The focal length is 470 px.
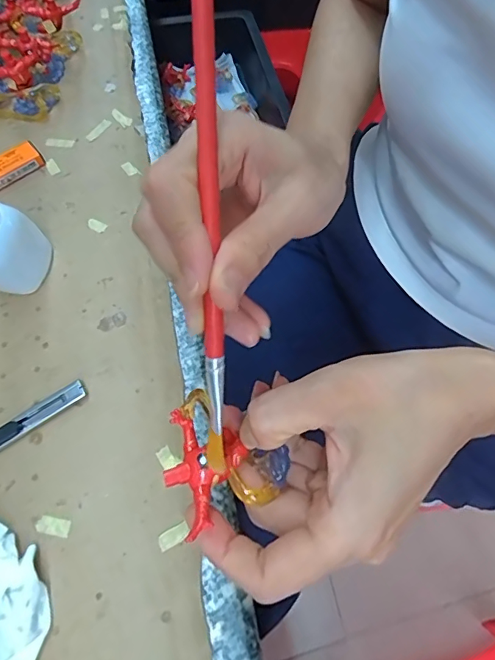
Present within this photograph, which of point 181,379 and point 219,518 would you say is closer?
point 219,518

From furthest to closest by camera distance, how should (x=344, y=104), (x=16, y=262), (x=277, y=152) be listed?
(x=16, y=262)
(x=344, y=104)
(x=277, y=152)

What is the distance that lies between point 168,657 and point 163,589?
0.03 meters

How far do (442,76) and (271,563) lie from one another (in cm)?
22.6

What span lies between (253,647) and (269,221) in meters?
0.21

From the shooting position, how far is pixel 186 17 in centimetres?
67.3

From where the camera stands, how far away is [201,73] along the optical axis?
15.2 cm

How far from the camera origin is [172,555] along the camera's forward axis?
274 millimetres

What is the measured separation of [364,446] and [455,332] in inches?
8.18

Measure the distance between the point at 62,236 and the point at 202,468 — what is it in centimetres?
20.6

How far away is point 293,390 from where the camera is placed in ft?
0.67

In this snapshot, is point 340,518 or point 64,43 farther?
point 64,43

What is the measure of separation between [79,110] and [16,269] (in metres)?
0.17

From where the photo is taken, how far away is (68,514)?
0.914 feet

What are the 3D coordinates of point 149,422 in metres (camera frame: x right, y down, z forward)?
(-0.057, 0.050, 0.294)

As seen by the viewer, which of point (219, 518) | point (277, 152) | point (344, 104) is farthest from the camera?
point (344, 104)

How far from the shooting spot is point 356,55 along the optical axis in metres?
0.28

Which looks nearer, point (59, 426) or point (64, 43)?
point (59, 426)

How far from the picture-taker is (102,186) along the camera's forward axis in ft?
1.13

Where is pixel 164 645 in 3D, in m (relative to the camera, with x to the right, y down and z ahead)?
(-0.039, 0.145, 0.262)

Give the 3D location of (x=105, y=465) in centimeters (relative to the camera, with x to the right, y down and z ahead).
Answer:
(-7.9, 7.1, 28.6)

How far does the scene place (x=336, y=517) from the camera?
189 mm

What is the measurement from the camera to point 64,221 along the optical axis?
0.34 m
